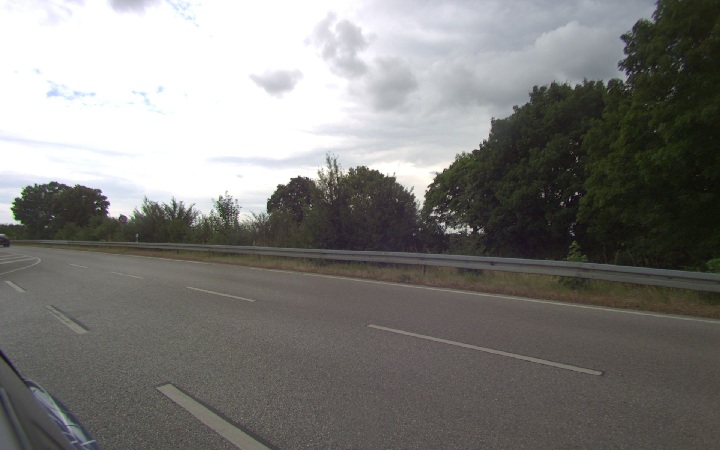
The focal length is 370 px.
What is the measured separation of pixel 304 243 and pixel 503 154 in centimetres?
1291

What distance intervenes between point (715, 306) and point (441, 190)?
29368 mm

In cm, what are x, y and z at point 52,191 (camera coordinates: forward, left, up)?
(5970, 4814, 493)

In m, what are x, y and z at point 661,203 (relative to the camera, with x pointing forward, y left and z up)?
(11.00, -9.04, 0.59)

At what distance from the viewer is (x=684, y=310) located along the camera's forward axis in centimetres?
627

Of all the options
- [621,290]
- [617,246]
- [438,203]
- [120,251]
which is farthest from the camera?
[438,203]

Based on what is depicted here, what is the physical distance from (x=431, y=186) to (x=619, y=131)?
23.3 meters

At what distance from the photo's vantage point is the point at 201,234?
23796 mm

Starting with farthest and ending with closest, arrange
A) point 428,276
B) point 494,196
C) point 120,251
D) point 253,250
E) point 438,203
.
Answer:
point 438,203 → point 120,251 → point 494,196 → point 253,250 → point 428,276

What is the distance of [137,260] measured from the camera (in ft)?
66.3

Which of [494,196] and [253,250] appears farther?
[494,196]

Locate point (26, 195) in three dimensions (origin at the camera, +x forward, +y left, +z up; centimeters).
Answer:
(5907, 5186, 438)

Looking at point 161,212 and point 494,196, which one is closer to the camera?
point 494,196

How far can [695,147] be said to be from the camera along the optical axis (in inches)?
328

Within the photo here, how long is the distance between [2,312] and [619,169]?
51.8ft

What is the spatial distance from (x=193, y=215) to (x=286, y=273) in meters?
20.4

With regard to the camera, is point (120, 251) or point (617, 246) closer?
point (617, 246)

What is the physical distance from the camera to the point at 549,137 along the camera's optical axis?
20959mm

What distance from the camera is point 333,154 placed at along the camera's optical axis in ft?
53.3

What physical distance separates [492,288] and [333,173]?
924 centimetres

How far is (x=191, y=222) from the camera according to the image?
3007 centimetres

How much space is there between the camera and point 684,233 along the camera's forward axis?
1171 cm

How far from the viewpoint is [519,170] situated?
19832 millimetres
